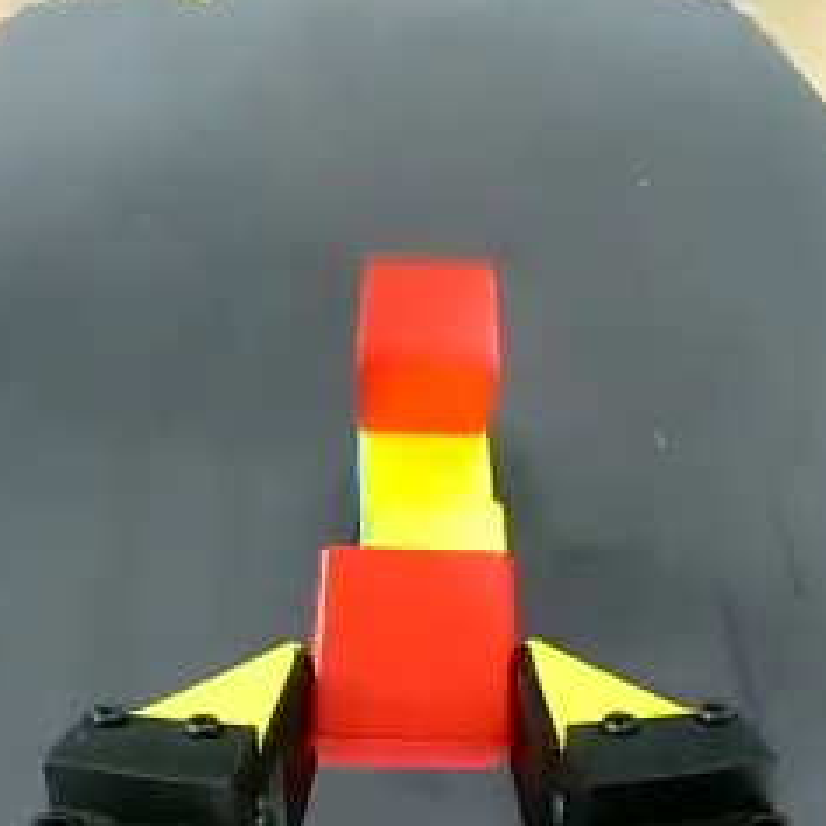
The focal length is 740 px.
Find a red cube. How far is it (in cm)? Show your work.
Location: (428, 341)
Endpoints: (428, 260), (428, 432)
Apparent size = 432 - 260 = 172 px
Real size ≈ 4.0 cm
Depth = focal length × real size / apparent size = 740 × 4.0 / 172 = 17.2 cm
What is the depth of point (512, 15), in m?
0.521
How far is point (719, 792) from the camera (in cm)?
6.4
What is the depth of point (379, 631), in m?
0.105
